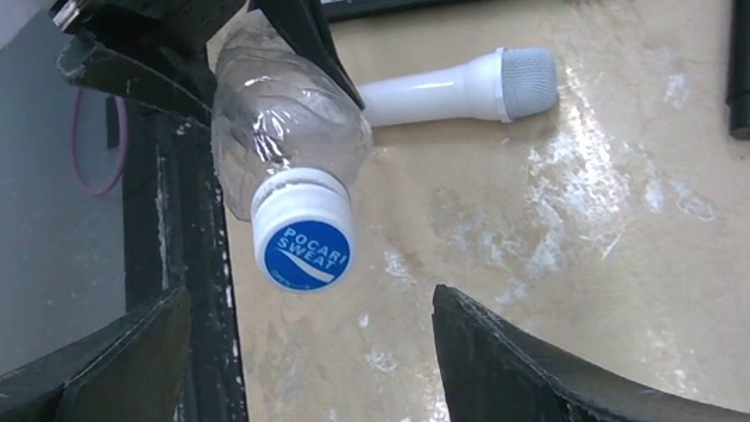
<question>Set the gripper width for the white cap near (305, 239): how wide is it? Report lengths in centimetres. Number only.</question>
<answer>2.9</answer>
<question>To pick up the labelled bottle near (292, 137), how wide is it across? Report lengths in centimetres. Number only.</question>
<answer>5.7</answer>
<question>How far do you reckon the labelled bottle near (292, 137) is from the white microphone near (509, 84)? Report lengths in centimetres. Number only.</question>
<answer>22.5</answer>
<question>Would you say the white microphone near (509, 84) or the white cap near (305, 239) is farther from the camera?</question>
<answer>white microphone</answer>
